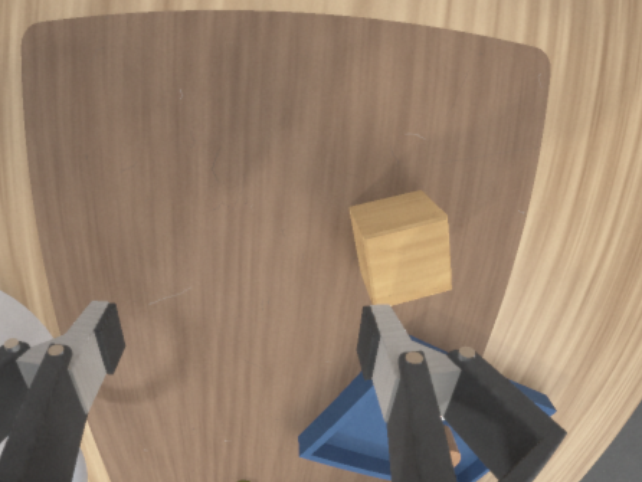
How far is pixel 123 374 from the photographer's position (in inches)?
7.32

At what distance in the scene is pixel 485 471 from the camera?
230 mm

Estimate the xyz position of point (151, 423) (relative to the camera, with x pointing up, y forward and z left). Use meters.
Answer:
(-0.106, 0.203, 0.092)

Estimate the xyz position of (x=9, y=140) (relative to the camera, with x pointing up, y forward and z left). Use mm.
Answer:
(40, 132, 129)

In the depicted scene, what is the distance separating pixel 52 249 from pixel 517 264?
0.698 feet

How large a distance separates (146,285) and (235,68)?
9.8cm

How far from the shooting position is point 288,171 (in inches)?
5.93

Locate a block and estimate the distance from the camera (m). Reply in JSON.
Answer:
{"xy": [402, 248], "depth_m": 0.135}

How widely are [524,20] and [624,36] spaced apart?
0.06 meters

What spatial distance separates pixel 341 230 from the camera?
16.3 centimetres

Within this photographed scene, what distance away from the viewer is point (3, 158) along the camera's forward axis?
135mm

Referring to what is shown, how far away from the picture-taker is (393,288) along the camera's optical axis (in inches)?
5.57

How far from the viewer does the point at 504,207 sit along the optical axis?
16.7 centimetres

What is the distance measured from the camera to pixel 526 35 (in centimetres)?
13.7
